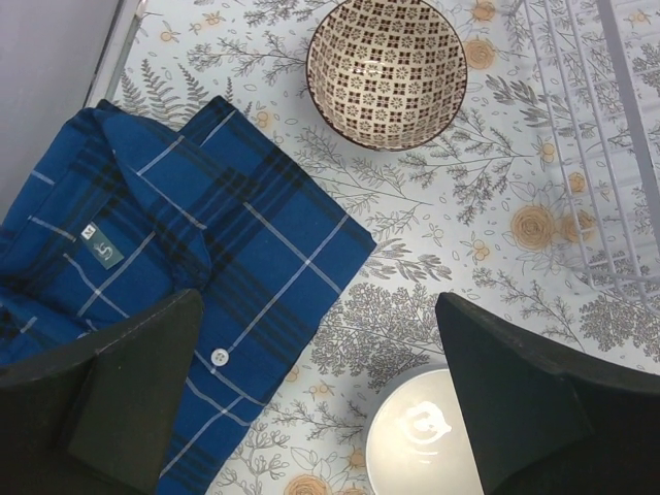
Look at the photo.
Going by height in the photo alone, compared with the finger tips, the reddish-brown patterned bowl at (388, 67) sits higher.
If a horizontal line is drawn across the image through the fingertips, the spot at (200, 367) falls below it.
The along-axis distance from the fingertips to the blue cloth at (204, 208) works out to 13.3 cm.
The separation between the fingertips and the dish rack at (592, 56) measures 37.8 cm.
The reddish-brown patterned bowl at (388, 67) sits 26.0 cm from the gripper's fingertips.
